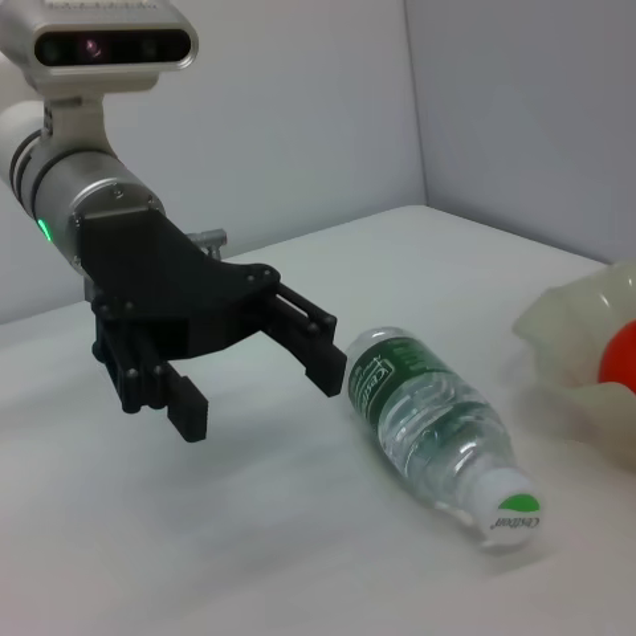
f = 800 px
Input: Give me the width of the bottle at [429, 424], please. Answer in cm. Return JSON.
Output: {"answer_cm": 6.0}
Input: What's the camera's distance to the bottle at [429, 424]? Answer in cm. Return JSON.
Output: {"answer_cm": 41.0}
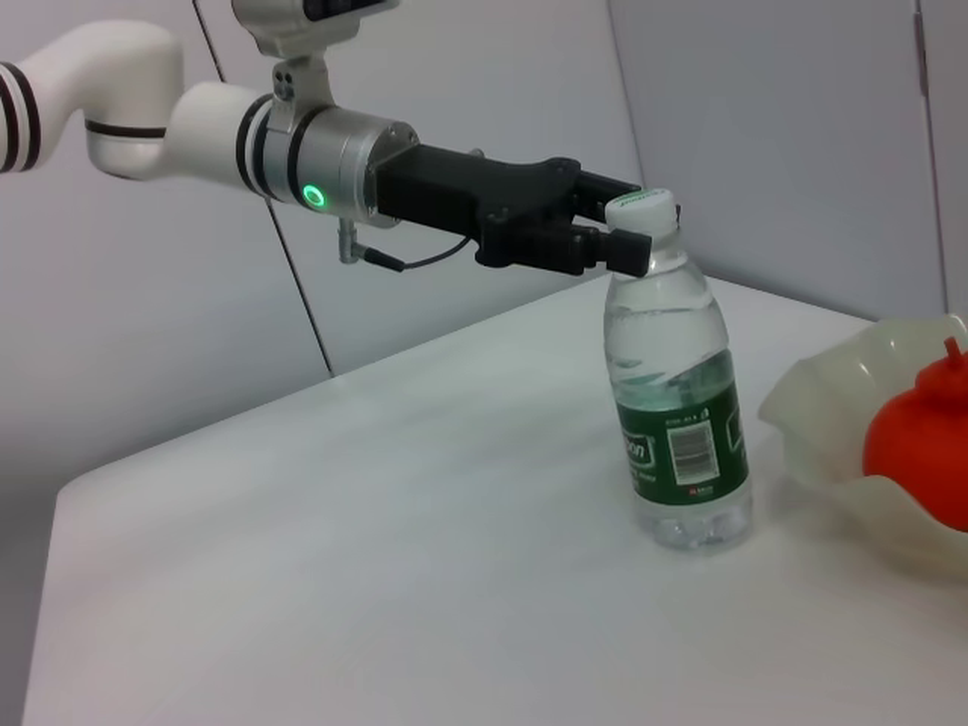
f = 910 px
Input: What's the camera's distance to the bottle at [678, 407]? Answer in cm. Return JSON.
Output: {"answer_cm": 43.2}
